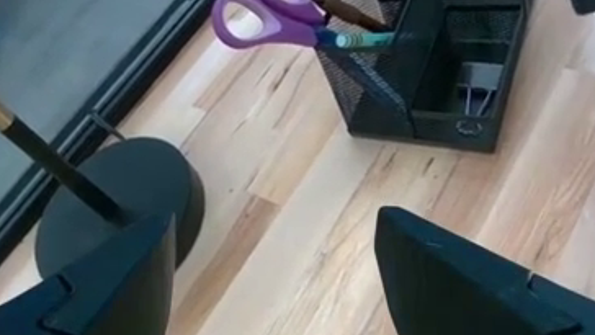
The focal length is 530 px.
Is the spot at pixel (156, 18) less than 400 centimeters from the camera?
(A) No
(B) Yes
(B) Yes

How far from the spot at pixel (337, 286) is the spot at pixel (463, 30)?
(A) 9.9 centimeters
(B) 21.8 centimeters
(B) 21.8 centimeters

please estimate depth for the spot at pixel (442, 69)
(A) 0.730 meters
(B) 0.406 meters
(B) 0.406 meters

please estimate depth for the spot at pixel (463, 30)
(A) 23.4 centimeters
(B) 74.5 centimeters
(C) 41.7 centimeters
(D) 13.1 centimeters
(C) 41.7 centimeters

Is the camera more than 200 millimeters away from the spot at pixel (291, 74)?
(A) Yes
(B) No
(A) Yes

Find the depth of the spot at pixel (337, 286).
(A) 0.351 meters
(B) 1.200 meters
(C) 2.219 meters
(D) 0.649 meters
(A) 0.351 meters

